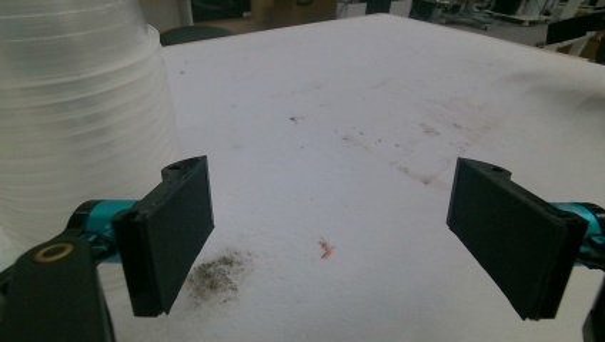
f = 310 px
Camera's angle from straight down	53°
